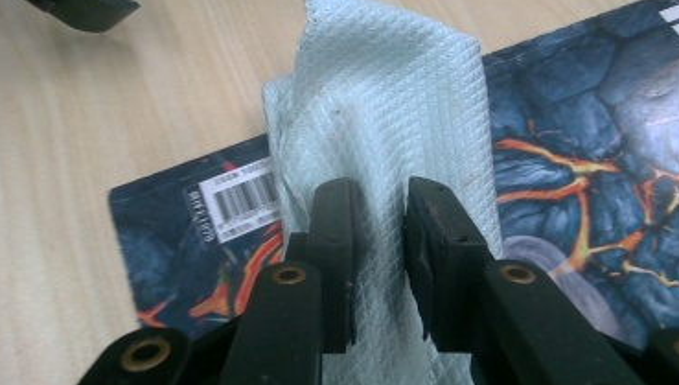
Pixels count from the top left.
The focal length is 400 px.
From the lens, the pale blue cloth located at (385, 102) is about 10.1 centimetres away.
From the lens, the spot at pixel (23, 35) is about 14.4 centimetres away.
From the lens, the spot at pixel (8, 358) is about 10.7 centimetres away.
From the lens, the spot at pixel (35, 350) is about 10.8 centimetres away.
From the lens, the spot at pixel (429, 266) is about 7.7 centimetres away.
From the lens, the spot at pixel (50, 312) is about 11.1 centimetres away.
